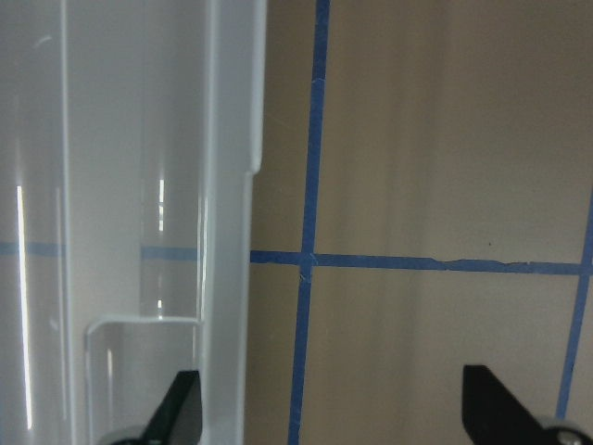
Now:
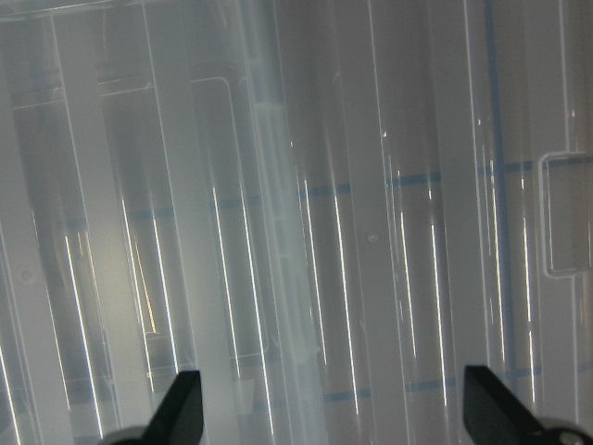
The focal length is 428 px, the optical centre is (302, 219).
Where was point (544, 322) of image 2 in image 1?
out of view
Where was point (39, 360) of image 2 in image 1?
out of view
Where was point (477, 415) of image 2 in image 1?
on the gripper
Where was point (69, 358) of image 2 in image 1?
out of view
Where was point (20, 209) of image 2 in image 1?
out of view
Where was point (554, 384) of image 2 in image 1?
out of view
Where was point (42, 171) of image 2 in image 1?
out of view
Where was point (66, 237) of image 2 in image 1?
out of view
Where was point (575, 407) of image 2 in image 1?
out of view
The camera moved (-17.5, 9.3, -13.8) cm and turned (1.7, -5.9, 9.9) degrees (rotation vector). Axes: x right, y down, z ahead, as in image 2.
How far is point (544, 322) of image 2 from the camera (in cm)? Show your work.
Same point in image 1: out of view, so can't triangulate
Estimated depth ≈ 49.7 cm
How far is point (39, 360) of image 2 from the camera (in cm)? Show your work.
Same point in image 1: out of view, so can't triangulate
Estimated depth ≈ 48.7 cm
